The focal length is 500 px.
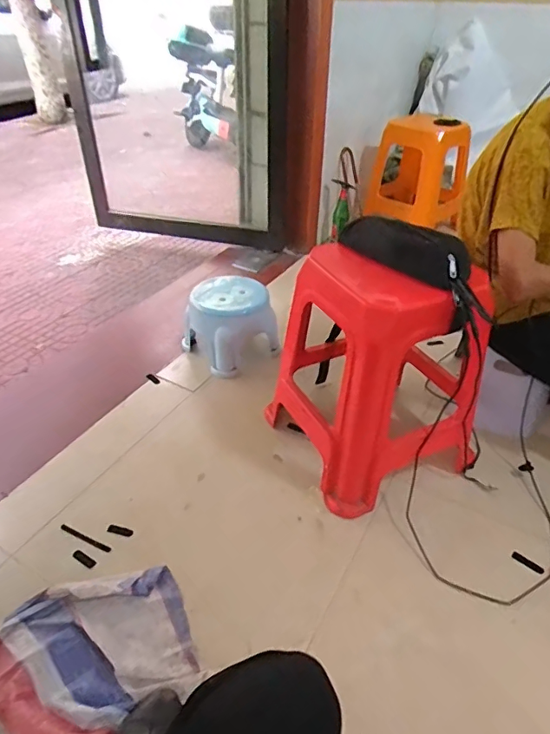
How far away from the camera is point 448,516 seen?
1.052m

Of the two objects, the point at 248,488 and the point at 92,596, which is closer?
the point at 92,596

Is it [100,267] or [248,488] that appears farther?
[100,267]

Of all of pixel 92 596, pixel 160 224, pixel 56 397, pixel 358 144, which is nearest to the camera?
pixel 92 596

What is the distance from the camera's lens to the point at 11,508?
3.347 ft

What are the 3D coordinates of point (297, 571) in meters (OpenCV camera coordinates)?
(0.045, 0.398, 0.965)

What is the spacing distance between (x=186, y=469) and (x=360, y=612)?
0.479 meters

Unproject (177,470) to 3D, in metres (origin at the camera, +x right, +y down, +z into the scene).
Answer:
(-0.224, 0.238, 1.136)

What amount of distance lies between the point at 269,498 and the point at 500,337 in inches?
25.09

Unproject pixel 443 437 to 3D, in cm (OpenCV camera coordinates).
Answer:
(36.0, 15.1, 105.8)

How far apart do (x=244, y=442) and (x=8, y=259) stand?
1.251 meters

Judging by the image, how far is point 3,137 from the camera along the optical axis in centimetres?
210.2

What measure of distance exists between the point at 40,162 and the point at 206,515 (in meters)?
2.005

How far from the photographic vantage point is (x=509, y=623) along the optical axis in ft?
2.893

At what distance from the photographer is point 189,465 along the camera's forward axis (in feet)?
3.774

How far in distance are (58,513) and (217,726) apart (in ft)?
2.322

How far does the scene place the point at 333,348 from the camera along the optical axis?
1.292 m

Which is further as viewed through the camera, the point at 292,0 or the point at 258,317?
the point at 292,0

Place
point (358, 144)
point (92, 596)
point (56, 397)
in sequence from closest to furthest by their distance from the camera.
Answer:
point (92, 596) → point (56, 397) → point (358, 144)

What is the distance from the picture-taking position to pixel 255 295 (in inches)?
54.67

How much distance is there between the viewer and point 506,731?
766 mm

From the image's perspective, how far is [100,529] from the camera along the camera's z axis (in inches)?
39.77

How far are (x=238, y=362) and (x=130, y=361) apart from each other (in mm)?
313
